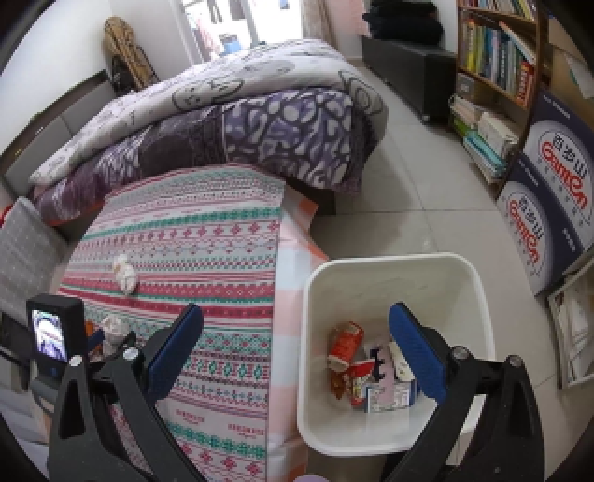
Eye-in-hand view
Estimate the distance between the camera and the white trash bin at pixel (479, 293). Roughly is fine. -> 208 millimetres
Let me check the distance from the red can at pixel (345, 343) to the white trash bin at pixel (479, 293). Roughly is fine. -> 259 millimetres
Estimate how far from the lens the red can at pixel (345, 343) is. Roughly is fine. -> 392 millimetres
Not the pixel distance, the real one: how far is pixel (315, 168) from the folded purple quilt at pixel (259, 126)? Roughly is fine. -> 143 millimetres
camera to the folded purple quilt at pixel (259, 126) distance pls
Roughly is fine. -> 415 millimetres
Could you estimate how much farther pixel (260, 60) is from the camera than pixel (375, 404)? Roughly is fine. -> 210 millimetres
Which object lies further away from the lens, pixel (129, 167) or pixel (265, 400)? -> pixel (129, 167)
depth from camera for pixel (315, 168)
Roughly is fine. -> 418 millimetres
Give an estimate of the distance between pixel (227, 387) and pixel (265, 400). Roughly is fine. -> 45 millimetres
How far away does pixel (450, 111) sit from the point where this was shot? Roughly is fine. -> 745 millimetres
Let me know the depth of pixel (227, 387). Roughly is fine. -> 203 millimetres
